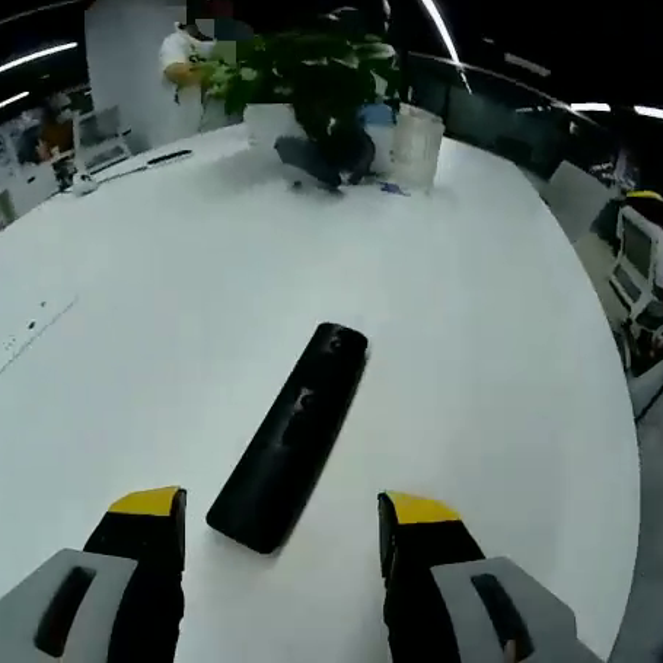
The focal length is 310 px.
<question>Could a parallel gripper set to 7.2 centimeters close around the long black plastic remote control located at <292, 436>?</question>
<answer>yes</answer>
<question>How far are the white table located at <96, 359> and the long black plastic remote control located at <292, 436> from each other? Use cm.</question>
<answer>16.9 centimeters</answer>
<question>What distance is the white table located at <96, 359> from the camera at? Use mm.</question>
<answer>214 millimeters</answer>
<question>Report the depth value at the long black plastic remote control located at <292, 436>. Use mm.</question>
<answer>159 millimeters</answer>
